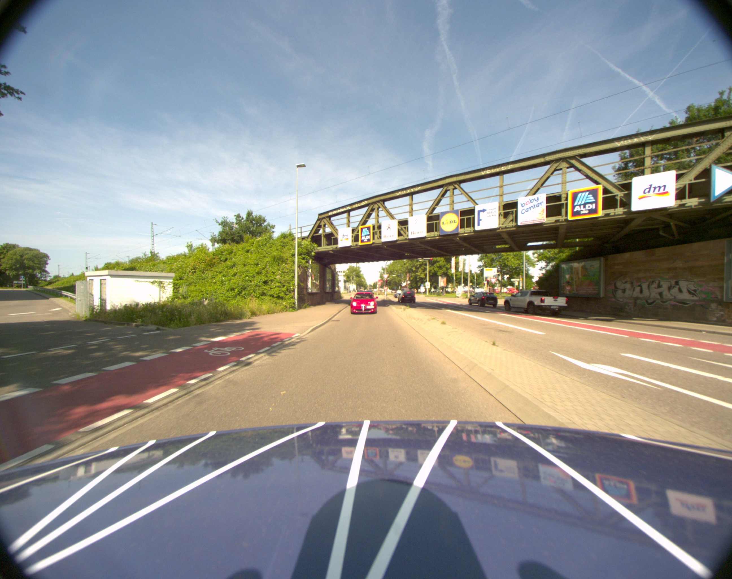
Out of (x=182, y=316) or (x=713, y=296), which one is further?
(x=713, y=296)

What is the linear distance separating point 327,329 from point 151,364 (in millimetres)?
6234

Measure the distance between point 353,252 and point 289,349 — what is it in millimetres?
18630

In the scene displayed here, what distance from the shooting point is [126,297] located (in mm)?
14968

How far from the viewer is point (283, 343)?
8187mm

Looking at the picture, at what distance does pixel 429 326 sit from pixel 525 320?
9170 mm

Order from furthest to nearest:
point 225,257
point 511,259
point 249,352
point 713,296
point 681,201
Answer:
point 511,259
point 225,257
point 713,296
point 681,201
point 249,352

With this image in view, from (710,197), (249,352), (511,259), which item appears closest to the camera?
(249,352)

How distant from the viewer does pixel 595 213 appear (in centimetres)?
1225

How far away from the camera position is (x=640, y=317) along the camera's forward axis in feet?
50.9

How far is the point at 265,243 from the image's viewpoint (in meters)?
24.0

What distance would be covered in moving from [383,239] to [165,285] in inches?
578

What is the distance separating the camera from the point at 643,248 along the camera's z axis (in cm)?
1710

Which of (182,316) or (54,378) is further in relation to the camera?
(182,316)

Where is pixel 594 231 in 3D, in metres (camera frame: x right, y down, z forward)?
(13.96, -3.70, 15.79)

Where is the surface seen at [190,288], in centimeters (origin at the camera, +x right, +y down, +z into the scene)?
(-1421, -32, 2060)

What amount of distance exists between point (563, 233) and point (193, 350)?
60.5 ft

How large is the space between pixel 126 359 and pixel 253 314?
7419 millimetres

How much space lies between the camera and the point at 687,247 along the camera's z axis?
43.6 feet

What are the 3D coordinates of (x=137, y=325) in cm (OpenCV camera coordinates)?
(-887, 129, 994)

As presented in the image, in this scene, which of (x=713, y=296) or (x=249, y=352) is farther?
(x=713, y=296)

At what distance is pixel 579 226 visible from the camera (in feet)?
42.7

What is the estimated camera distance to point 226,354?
673cm
